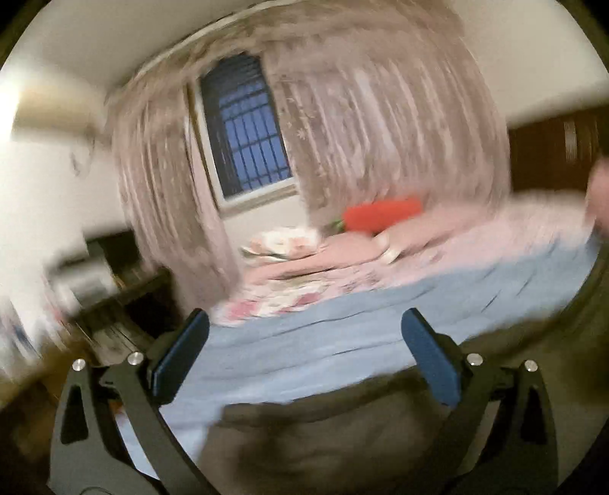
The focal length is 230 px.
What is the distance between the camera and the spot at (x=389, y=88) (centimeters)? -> Looks like 120 centimeters.
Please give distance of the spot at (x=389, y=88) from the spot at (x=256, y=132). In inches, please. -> 38 inches or so.
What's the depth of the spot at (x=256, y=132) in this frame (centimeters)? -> Approximately 149 centimeters.
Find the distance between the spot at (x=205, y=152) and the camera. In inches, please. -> Somewhere near 59 inches.
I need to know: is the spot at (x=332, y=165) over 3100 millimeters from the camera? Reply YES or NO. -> NO
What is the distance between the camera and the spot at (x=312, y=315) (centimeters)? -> The camera is 65 centimeters from the spot at (x=312, y=315).
